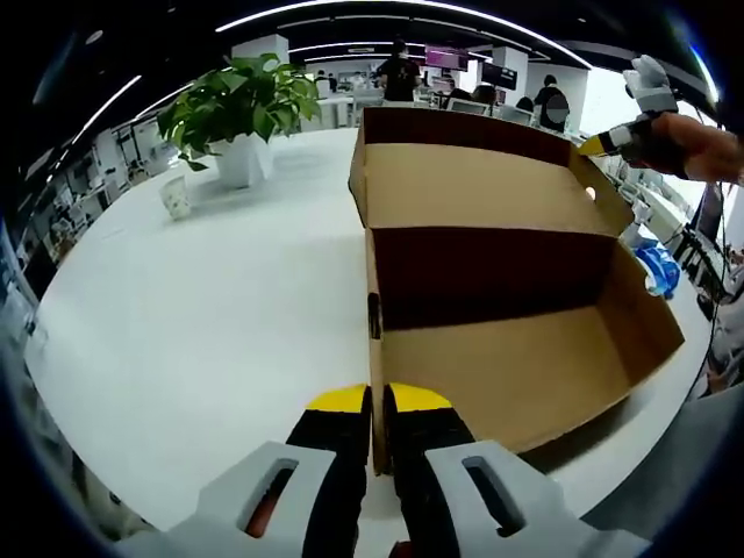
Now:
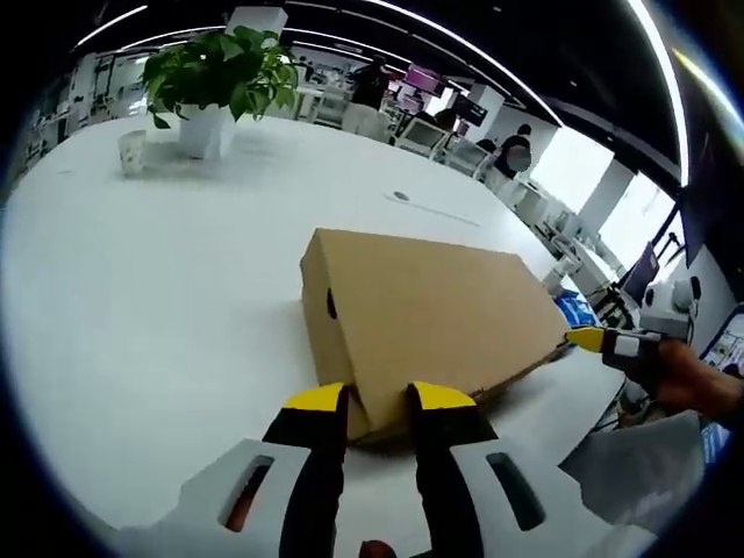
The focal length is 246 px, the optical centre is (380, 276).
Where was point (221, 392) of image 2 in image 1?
[289, 407]
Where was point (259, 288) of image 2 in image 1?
[323, 296]
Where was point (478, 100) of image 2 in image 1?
[504, 63]
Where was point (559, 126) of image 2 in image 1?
[589, 68]
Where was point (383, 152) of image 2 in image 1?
hidden
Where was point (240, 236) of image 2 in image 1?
[297, 248]
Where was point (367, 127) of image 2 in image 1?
hidden
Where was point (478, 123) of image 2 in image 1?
[512, 87]
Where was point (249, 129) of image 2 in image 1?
[287, 148]
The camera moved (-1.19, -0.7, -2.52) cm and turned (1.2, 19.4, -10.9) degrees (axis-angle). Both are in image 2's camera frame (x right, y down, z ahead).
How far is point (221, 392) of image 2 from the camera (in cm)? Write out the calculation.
Same point in image 1: (289, 407)
Lens distortion: too large to triangulate
Estimated depth ~ 15.0 cm
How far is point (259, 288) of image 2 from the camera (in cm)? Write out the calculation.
Same point in image 1: (323, 296)
Lens distortion: too large to triangulate
Estimated depth ~ 23.7 cm
